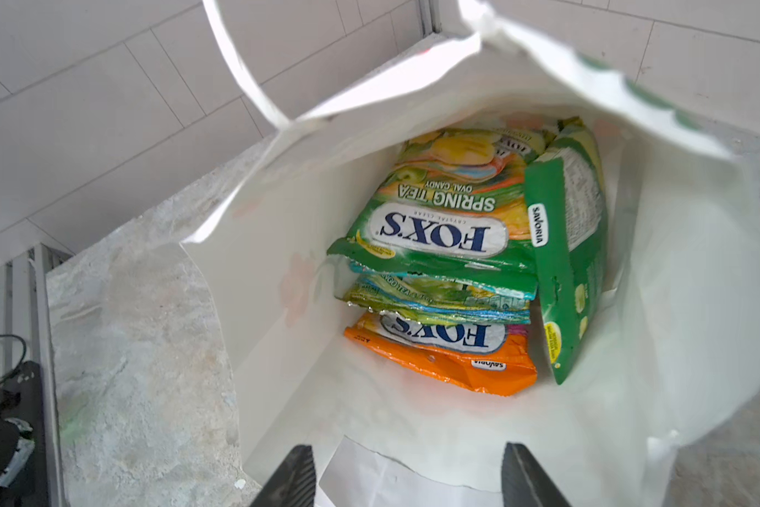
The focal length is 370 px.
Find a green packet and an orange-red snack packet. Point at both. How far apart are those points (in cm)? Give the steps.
Green packet: at (430, 301), depth ≈ 26.1 cm
Orange-red snack packet: at (474, 356), depth ≈ 25.7 cm
Difference in the image plane ≈ 4.6 cm
Depth difference = 26.1 − 25.7 = 0.4 cm
Distance = √(difference in the image plane² + depth difference²) = √(4.6² + 0.4²) = 4.6 cm
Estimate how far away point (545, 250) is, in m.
0.213
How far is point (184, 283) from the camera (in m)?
0.445
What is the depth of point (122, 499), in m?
0.312
